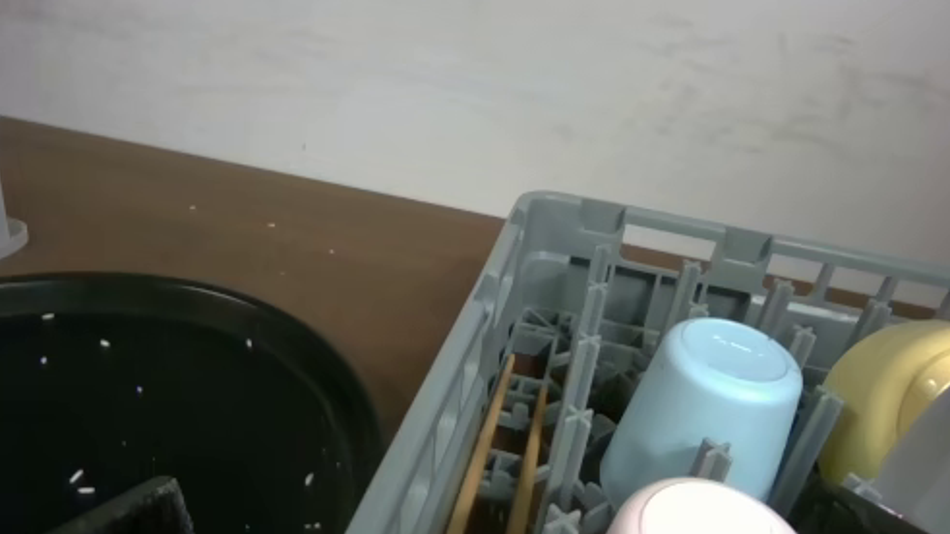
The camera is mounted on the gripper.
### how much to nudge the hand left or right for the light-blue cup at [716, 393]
right: 8.8 cm

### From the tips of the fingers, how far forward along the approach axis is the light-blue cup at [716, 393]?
13.1 cm

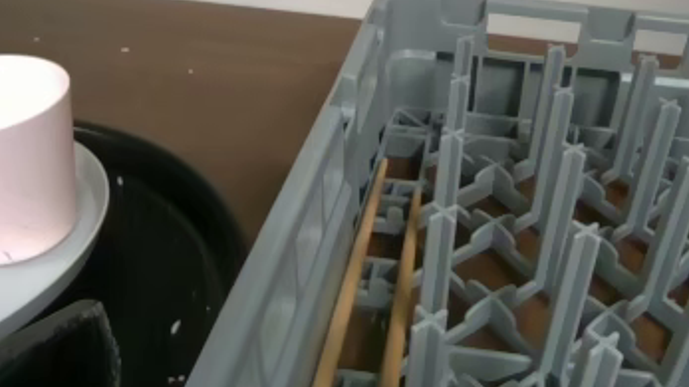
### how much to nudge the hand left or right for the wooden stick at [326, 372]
left: 3.8 cm

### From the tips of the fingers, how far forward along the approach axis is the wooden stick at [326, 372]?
11.9 cm

